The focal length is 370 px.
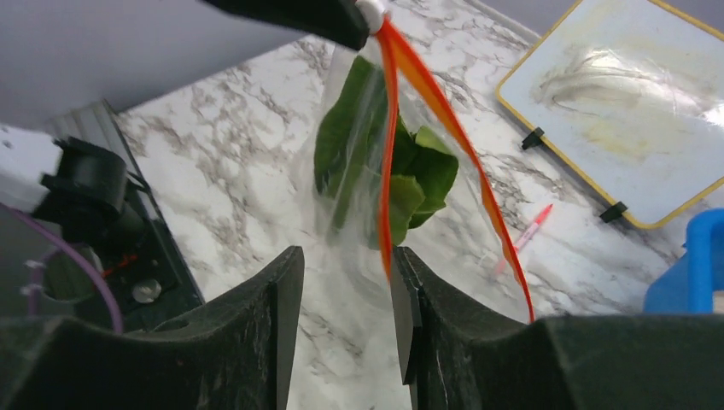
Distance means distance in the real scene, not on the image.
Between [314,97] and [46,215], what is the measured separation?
0.39m

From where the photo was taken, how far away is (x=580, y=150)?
50.1 cm

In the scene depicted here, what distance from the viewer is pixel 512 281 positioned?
44.3cm

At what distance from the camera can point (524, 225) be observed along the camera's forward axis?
0.48 m

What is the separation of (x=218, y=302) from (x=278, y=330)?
0.067 feet

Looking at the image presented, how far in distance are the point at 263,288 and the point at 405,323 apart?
0.139 ft

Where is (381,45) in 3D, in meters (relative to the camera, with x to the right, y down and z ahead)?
(0.008, -0.074, 0.169)

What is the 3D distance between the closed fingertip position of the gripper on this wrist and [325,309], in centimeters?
29.8

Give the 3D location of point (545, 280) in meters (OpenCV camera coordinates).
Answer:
(0.219, 0.088, 0.444)

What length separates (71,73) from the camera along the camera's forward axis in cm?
55.8

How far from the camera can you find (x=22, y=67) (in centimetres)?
51.8

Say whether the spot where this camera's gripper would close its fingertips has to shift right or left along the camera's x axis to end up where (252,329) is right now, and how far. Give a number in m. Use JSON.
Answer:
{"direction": "left", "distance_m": 0.017}

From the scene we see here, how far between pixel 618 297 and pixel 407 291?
444 millimetres

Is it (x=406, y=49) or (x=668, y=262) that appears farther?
(x=668, y=262)

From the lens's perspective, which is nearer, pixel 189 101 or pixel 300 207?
pixel 300 207

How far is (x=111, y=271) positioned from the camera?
0.44m

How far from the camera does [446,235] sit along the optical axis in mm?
477

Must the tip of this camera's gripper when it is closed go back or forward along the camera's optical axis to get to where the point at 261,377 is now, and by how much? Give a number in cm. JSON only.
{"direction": "back", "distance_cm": 6.3}

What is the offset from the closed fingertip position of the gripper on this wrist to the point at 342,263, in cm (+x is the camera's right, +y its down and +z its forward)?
(-2.0, 5.1, 30.9)

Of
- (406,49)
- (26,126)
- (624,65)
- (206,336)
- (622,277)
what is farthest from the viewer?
(26,126)

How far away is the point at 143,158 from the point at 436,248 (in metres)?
0.45

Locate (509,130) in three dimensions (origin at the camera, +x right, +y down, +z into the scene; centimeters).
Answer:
(22.5, -12.0, 57.4)

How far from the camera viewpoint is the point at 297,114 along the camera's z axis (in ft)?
1.96

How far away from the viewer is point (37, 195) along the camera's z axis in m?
0.34

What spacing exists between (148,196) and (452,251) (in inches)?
16.40

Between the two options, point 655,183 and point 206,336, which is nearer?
point 206,336

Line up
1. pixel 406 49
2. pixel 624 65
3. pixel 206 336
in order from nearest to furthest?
pixel 206 336
pixel 406 49
pixel 624 65
